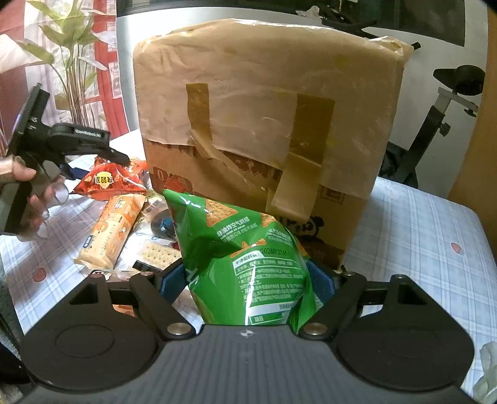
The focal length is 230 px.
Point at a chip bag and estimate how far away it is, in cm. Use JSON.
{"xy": [245, 267], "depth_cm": 10.0}
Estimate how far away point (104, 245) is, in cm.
22.4
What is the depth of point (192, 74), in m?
0.192
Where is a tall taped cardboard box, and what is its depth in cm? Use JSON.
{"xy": [266, 124], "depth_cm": 18.4}
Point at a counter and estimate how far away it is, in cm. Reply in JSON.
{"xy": [419, 230], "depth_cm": 28.1}
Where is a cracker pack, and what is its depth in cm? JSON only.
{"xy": [108, 230], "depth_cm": 23.9}
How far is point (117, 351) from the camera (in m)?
0.042
